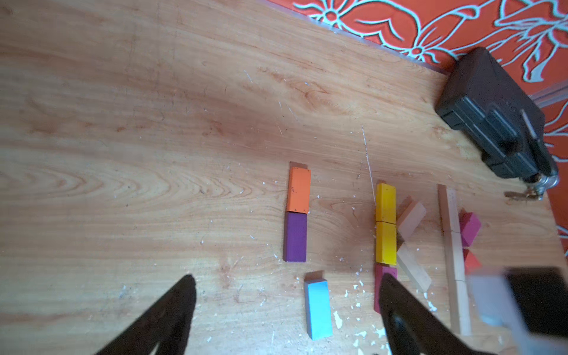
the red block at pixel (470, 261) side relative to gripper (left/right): right
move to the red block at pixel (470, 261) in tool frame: 13.0 inches right / 8.3 inches down / 7.4 inches forward
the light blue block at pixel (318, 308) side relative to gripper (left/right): right
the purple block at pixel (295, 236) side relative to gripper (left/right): right
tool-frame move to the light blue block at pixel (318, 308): 1.5 inches right / 6.8 inches down / 3.6 inches forward
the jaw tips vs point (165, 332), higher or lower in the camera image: higher
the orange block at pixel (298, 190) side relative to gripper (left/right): right
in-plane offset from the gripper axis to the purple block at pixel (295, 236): 0.5 inches right / 4.2 inches down
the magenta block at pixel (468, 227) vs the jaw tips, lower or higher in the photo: higher
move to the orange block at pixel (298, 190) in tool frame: 0.7 inches right / 2.5 inches down / 7.1 inches forward
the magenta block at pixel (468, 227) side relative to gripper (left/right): right
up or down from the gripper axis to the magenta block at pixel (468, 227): down
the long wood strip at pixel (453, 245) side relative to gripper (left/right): right
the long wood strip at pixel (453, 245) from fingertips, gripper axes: 11.7 inches right / 7.2 inches down / 7.8 inches forward
